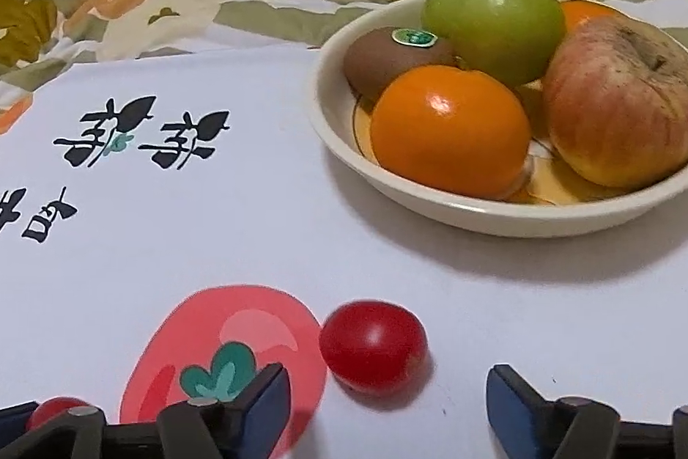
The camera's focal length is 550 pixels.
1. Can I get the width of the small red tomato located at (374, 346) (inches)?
~1.3 inches
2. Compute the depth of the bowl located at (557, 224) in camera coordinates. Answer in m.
~0.184 meters
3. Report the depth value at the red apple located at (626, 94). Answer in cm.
~17.7 centimeters
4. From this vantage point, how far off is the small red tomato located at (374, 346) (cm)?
~16.7 centimeters
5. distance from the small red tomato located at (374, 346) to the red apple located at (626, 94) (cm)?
~12.4 centimeters
